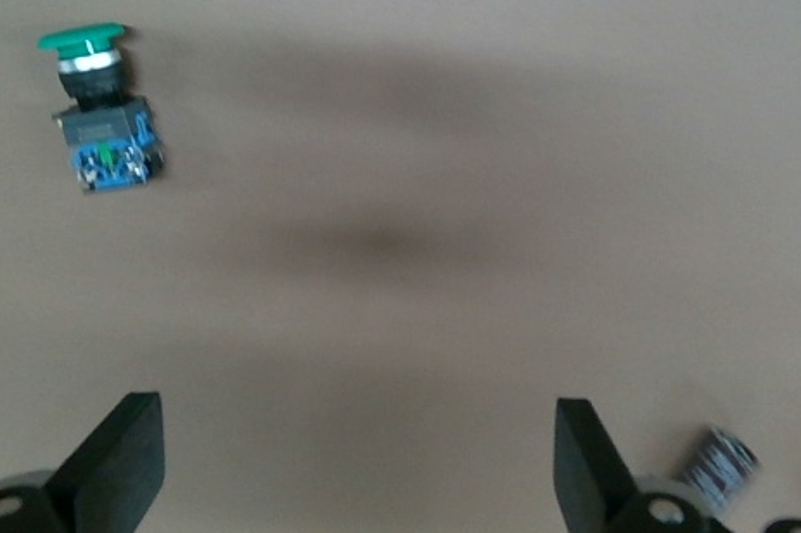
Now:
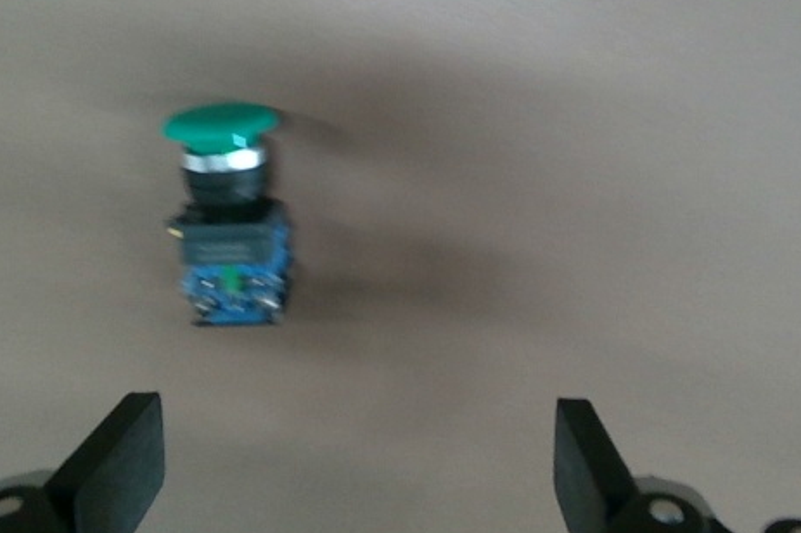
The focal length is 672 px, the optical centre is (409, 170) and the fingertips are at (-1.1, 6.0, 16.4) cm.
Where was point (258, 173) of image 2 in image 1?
[114, 70]
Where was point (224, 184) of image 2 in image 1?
[87, 80]
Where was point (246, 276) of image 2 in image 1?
[117, 149]
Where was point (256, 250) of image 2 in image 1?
[120, 128]
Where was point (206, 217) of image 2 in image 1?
[82, 108]
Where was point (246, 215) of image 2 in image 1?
[110, 103]
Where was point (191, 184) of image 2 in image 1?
[64, 84]
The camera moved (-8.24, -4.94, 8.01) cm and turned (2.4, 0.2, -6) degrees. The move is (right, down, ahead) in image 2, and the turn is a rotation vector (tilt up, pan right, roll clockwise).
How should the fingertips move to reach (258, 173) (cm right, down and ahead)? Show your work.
Same point in image 1: (114, 70)
Lens distortion: small
Without the rotation = (114, 70) rotated by (-2.4, -0.2, 6) degrees = (124, 68)
Shift in x = 124 − 258 = -134 px
Pixels from centre = 124 − 409 = -285 px
Depth = (focal length × move right − pixels from centre × move ahead) / shift = (672 × (-8.24) − (-285) × 8.01) / (-134) = (-5537.28 − (-2282.85)) / (-134) = -3254.43 / (-134) = 24.3 cm
Right of the camera = (x − centre x) × depth / focal length = (258 − 409) × 24.3 / 672 = -5.5 cm
Down from the camera = (y − centre y) × depth / focal length = (173 − 170) × 24.3 / 672 = 0.1 cm
Offset = (right, down, depth) − fingertips = (-5.5, 0.1, 24.3) − (-1.1, 6.0, 16.4) = (-4.4, -5.9, 7.9) cm
Between the fingers? no
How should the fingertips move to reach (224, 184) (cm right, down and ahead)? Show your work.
Same point in image 1: (87, 80)
Lens distortion: small
Without the rotation = (87, 80) rotated by (-2.4, -0.2, 6) degrees = (96, 75)
Shift in x = 96 − 224 = -128 px
Pixels from centre = 96 − 409 = -313 px
Depth = (focal length × move right − pixels from centre × move ahead) / shift = (672 × (-8.24) − (-313) × 8.01) / (-128) = (-5537.28 − (-2507.13)) / (-128) = -3030.15 / (-128) = 23.7 cm
Right of the camera = (x − centre x) × depth / focal length = (224 − 409) × 23.7 / 672 = -6.5 cm
Down from the camera = (y − centre y) × depth / focal length = (184 − 170) × 23.7 / 672 = 0.5 cm
Offset = (right, down, depth) − fingertips = (-6.5, 0.5, 23.7) − (-1.1, 6.0, 16.4) = (-5.4, -5.5, 7.3) cm
Between the fingers? no
